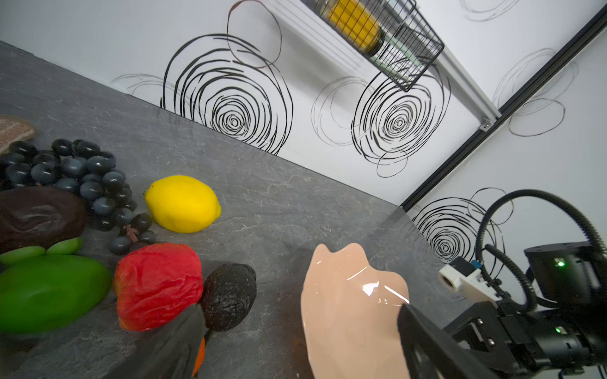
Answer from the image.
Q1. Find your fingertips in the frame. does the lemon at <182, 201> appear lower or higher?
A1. Higher

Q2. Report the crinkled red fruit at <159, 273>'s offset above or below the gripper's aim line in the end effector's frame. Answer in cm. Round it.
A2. Down 5cm

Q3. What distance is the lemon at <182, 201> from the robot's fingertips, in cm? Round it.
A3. 22cm

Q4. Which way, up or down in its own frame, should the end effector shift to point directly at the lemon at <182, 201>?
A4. Down

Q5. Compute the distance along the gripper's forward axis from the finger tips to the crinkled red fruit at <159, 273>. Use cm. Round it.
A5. 7cm

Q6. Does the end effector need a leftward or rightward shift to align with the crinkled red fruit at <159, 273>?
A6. Left

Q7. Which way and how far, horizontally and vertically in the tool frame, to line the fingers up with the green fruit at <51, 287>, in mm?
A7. Left 182mm and down 39mm

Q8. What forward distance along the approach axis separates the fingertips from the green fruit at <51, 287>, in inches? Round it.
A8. 2in

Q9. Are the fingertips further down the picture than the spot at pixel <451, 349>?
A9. No

